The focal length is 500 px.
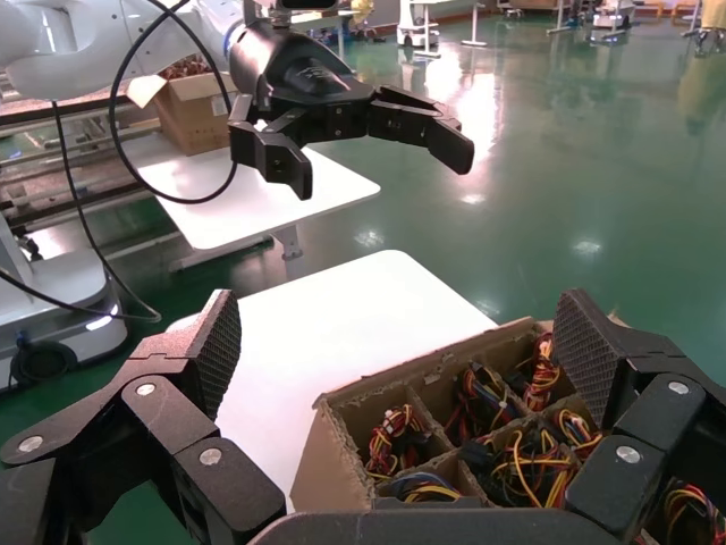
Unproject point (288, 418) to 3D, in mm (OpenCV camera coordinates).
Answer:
(-110, 217, 732)

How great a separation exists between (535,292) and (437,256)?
1.544 ft

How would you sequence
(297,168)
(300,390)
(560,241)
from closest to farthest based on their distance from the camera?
(297,168), (300,390), (560,241)

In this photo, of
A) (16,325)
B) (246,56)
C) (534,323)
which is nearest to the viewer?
(246,56)

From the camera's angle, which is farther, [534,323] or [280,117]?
[534,323]

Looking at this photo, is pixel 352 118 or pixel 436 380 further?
pixel 436 380

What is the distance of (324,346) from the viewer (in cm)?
86.5

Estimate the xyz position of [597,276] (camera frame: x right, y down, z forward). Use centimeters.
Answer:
(97.1, 1.7, 204.4)

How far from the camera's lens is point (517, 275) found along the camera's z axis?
208.5 cm

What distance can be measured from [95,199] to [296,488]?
1979mm

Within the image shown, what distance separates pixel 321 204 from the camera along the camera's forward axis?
4.365 ft

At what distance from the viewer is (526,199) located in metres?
2.650

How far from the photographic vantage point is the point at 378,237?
2396mm

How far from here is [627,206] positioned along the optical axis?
2544 millimetres

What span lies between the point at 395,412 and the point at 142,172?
1487 millimetres

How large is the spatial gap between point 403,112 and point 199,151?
61.85 inches

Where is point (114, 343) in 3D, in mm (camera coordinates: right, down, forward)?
(-887, 253, 1752)

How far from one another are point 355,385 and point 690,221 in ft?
8.247

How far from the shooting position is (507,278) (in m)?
2.069

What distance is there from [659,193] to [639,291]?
3.226 feet

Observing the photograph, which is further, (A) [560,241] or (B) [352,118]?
(A) [560,241]

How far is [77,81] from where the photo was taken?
515 mm

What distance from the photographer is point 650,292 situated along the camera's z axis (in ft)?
6.358
